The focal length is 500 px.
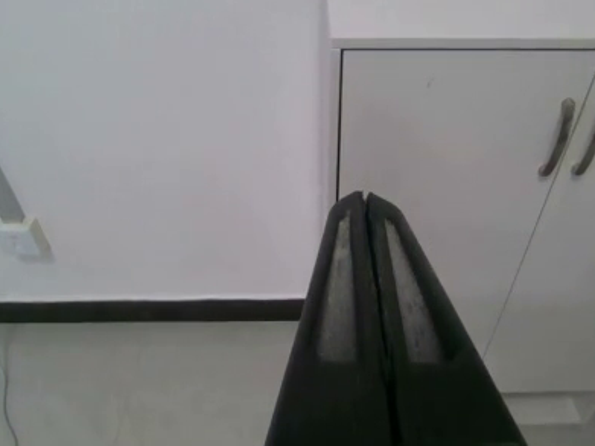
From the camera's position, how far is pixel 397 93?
44.3 centimetres

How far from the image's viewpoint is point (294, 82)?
0.727 m

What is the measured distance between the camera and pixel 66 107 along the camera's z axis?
76.0 cm

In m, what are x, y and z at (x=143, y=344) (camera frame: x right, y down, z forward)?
(-0.320, 0.254, 1.053)

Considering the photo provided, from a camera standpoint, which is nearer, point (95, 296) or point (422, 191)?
point (422, 191)

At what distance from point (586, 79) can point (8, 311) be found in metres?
1.122

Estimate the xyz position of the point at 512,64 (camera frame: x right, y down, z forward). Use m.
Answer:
(0.188, -0.139, 0.428)

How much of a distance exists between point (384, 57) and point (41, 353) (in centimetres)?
96.1

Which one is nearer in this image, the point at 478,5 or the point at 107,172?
the point at 478,5

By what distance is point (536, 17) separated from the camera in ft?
1.465

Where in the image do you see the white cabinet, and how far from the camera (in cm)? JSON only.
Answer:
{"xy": [554, 180], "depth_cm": 51.6}

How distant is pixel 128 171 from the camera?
0.836m

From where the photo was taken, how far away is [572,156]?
49.5cm

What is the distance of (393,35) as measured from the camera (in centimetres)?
41.3

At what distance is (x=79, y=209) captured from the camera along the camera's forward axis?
0.893 m

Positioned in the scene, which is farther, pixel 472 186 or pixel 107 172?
pixel 107 172

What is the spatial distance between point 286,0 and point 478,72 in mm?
320

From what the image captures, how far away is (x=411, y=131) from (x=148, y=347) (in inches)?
31.23
